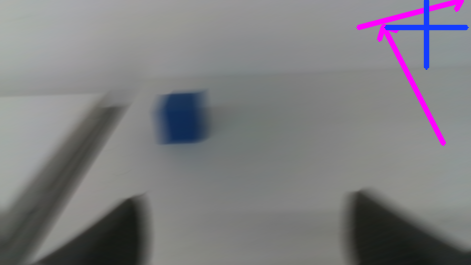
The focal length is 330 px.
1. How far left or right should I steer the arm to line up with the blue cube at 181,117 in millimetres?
Left 70 millimeters
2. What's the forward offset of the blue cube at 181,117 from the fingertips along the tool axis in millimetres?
Approx. 290 millimeters
